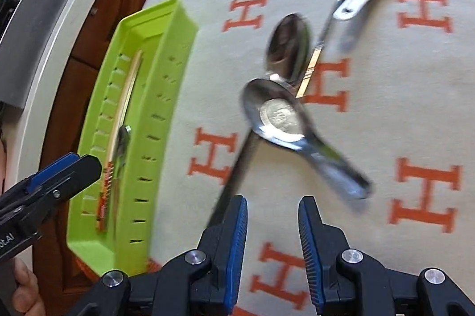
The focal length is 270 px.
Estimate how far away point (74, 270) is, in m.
0.369
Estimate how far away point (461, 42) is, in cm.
16.7
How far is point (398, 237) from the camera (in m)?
0.159
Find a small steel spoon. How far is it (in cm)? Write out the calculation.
Pixel: (277, 117)
Opposite edges: (249, 82), (344, 193)
Span in pixels = sqrt((344 - 249)**2 + (193 - 82)**2) = 146 px
Real span ~ 11.0 cm
Depth = focal length * real span / span in pixels = 270 * 11.0 / 146 = 20.3 cm
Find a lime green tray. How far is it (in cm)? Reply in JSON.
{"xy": [138, 176], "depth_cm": 23.3}
